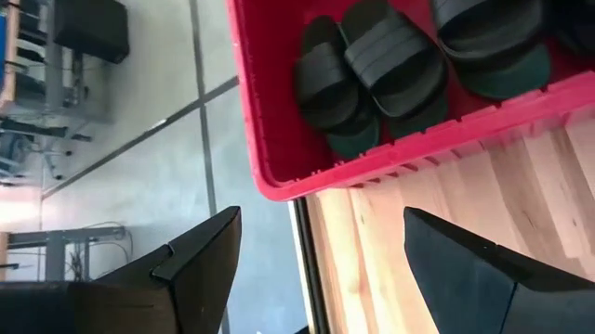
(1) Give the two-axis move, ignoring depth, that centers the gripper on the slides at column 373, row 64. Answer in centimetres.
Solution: It needs 8.7 cm to the right and 5.1 cm up.
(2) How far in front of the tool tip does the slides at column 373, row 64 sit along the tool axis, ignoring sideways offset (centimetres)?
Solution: Looks like 32.8 cm.
